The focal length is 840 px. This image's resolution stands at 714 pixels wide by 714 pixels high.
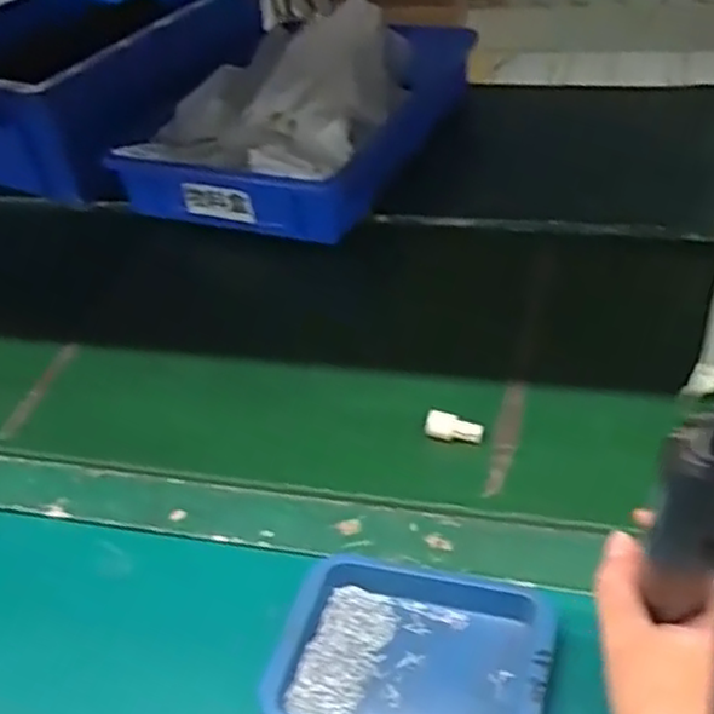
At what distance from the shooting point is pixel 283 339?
44.17 inches

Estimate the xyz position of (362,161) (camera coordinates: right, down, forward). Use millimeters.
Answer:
(6, -194, 857)

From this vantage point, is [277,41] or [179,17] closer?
[179,17]

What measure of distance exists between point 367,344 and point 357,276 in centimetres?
9.2

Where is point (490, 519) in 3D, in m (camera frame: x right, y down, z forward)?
(0.093, 0.114, 0.572)

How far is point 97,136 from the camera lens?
3.182 feet

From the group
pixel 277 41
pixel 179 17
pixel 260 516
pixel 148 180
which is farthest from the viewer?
pixel 277 41

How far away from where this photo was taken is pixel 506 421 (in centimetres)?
66.3

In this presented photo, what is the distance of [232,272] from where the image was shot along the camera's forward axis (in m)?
1.08

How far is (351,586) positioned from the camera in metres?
0.53

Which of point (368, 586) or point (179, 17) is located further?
point (179, 17)

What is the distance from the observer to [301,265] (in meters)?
1.09

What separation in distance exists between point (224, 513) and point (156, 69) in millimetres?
626

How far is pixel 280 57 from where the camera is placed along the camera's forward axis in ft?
3.48

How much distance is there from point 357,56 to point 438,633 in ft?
2.50

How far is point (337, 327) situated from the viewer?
111.9 centimetres

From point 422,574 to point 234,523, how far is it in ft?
0.48

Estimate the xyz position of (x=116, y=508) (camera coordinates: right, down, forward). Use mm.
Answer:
(-180, 115, 629)

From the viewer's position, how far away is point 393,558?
0.55 m

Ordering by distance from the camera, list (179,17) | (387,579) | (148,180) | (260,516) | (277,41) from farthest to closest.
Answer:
(277,41), (179,17), (148,180), (260,516), (387,579)

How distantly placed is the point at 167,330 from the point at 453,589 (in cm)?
67.4

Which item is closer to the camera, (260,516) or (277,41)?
(260,516)

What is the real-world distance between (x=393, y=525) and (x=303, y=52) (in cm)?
69.2
